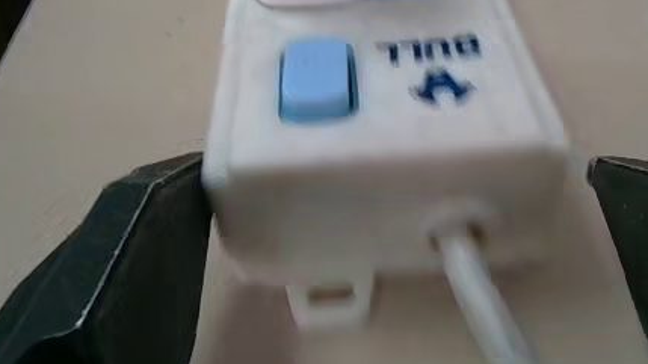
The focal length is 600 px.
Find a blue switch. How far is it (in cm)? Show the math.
Position in the image: (313, 79)
Edges: (278, 80), (355, 80)
Apparent span = 355 - 278 = 77 px
Real span ≈ 1.2 cm
Distance = focal length · real span / apparent span = 600 · 1.2 / 77 = 9.4 cm
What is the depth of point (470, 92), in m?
0.094
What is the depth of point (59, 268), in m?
0.063
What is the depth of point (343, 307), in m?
0.110
